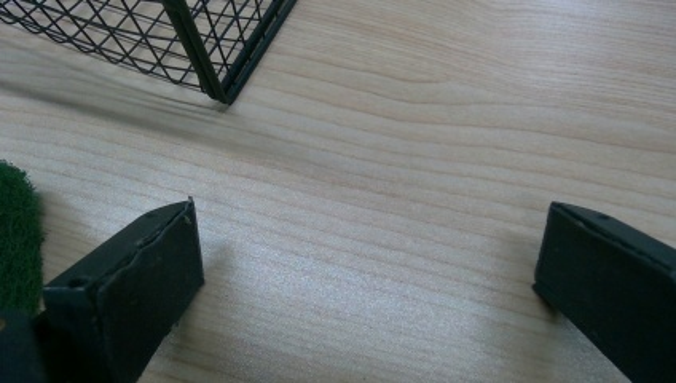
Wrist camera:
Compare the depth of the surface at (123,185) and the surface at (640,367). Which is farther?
surface at (123,185)
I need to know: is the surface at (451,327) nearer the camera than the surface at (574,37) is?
Yes.
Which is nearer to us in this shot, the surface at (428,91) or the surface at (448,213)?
surface at (448,213)
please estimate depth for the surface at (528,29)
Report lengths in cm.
13.9
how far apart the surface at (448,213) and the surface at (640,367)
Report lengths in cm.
5.3
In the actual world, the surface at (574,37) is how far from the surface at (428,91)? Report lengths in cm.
6.8
